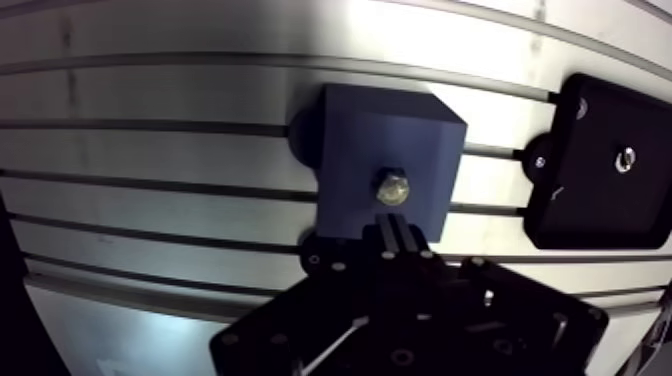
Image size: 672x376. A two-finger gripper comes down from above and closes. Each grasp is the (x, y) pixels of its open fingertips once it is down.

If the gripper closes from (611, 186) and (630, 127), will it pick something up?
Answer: Yes

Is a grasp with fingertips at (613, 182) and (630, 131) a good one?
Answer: Yes

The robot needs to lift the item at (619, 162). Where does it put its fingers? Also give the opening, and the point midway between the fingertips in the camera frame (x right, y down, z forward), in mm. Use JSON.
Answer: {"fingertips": [[611, 178], [633, 136]], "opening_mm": 44, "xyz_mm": [267, -30, 262]}

